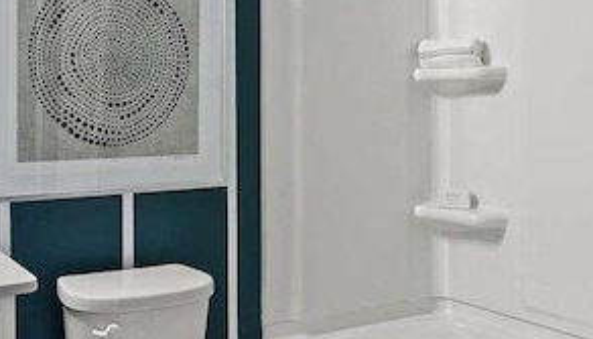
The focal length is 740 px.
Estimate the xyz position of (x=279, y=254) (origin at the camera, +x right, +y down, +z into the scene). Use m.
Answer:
(-0.05, 0.23, 2.09)

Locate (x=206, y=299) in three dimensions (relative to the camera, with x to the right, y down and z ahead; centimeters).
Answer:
(-21, 30, 174)

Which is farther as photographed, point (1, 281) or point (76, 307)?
point (76, 307)

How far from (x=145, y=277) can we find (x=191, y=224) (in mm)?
252

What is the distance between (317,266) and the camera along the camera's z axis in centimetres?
215

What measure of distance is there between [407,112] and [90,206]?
3.43 feet

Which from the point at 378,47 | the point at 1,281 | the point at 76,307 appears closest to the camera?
the point at 1,281

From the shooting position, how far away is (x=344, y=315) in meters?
2.22

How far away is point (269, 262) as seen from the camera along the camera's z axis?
81.7 inches

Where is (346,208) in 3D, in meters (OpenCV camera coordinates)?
(0.14, 0.11, 2.20)

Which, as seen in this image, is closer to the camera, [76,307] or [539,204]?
[76,307]

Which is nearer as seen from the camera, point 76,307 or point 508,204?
point 76,307

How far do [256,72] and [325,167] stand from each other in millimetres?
343

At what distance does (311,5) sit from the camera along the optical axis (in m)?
2.07

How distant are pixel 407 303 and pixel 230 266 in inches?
25.1

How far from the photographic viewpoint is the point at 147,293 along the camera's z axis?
5.30 feet

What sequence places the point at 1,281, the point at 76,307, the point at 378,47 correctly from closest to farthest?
1. the point at 1,281
2. the point at 76,307
3. the point at 378,47

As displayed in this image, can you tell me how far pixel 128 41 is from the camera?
1.79 metres

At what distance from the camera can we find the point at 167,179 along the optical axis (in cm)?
188

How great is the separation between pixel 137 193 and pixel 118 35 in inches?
15.9

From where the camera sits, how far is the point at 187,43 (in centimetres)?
188

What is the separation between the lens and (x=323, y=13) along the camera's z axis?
2.10m

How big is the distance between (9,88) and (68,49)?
175 millimetres
